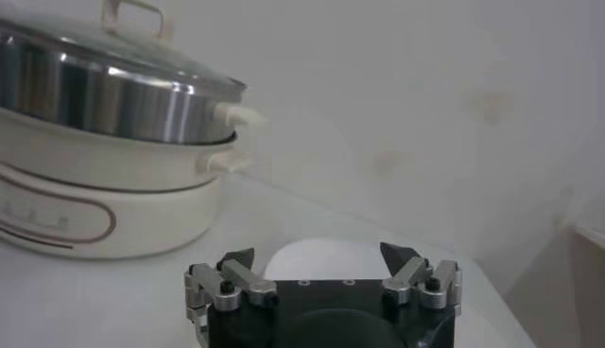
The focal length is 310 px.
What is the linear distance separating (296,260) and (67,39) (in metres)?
0.35

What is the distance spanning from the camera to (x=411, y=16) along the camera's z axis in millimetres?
605

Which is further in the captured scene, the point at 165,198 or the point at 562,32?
the point at 562,32

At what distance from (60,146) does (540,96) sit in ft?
2.49

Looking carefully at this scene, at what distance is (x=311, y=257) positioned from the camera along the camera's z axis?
1.530ft

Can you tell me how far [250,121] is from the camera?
1.179 feet

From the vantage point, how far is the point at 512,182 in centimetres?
64.3

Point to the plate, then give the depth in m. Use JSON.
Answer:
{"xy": [285, 255], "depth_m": 0.435}

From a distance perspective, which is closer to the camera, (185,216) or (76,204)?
(76,204)

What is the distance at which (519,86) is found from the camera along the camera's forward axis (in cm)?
59.7

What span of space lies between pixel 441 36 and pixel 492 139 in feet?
0.75

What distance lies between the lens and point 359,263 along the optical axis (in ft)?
1.66

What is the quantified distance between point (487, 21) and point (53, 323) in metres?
0.77

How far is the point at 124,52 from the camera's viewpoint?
0.29m

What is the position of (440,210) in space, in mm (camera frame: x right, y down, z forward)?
(301, 67, 686)

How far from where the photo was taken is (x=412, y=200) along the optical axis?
692mm

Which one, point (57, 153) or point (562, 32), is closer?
point (57, 153)

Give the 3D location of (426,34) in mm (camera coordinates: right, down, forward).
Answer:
(239, -285, 607)
